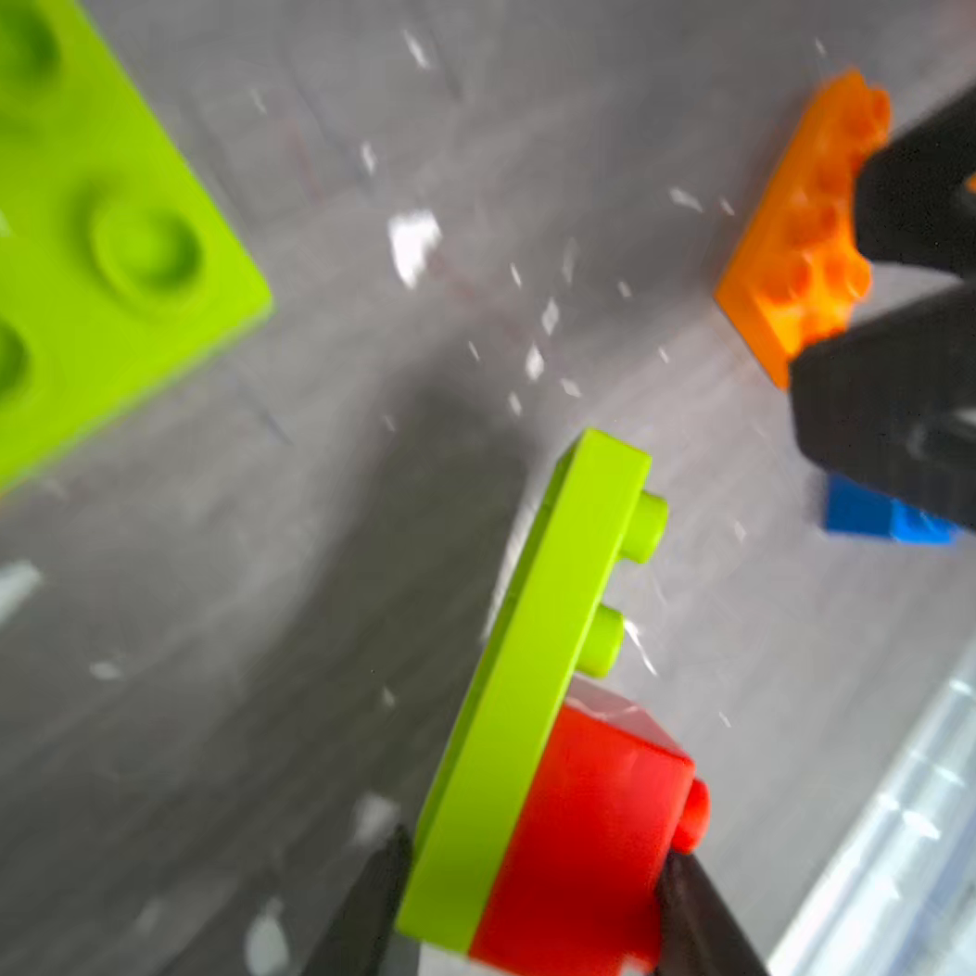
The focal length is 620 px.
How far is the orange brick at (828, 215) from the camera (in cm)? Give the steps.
Actual size ≈ 6.7 cm
Edges: (757, 359), (887, 96)
Size in pixels = sqrt((887 - 757)^2 + (359 - 96)^2) = 293 px
Depth = focal length * actual size / size in pixels = 620 * 6.7 / 293 = 14.2 cm
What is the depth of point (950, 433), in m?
0.074
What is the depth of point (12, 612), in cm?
7.5
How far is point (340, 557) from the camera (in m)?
0.096
